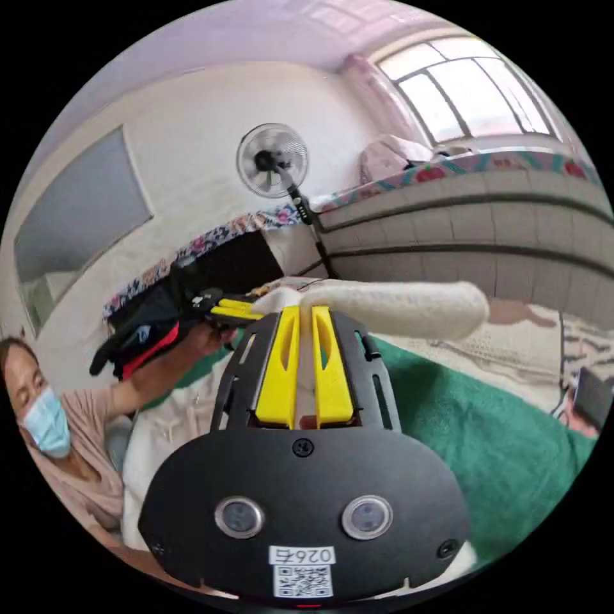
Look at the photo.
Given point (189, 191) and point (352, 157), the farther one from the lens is point (352, 157).
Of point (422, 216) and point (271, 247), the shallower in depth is point (422, 216).
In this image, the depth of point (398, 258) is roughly 101.4 centimeters.
